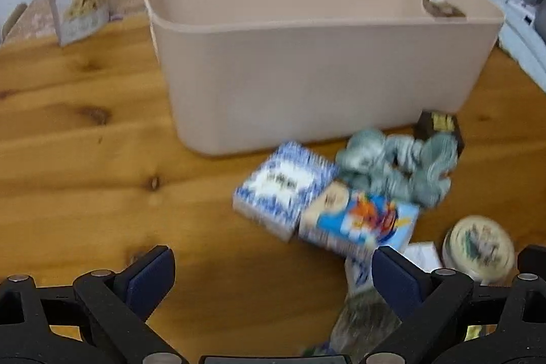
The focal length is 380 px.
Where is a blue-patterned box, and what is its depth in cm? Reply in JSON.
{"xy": [283, 187], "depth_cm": 25.1}
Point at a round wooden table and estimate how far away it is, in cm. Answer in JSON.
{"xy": [62, 153], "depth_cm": 29.1}
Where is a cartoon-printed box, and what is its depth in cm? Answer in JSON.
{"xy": [359, 222], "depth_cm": 21.8}
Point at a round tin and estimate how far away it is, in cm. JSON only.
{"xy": [479, 249], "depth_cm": 22.2}
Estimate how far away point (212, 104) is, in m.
0.245
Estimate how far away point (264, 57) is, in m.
0.222
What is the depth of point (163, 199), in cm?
26.6
